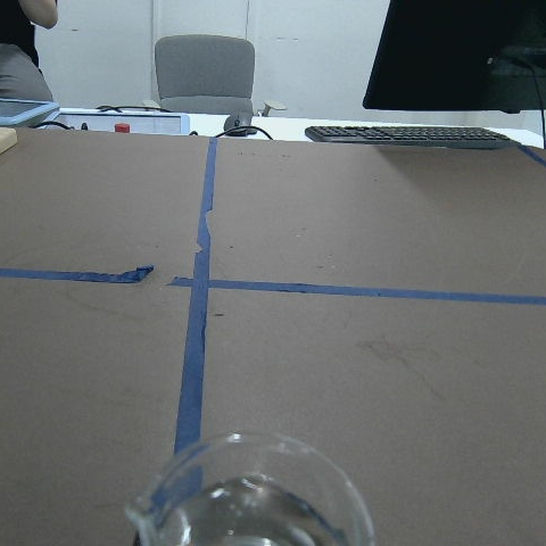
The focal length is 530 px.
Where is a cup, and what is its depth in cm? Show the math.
Pixel: (239, 488)
Opposite edges: (146, 489), (356, 489)
Apparent size = 356 − 146 = 210 px
Physical size ≈ 7.8 cm
Distance = focal length × physical size / apparent size = 530 × 7.8 / 210 = 19.7 cm
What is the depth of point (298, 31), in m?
2.383
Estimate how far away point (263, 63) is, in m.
2.445
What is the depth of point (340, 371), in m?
0.266
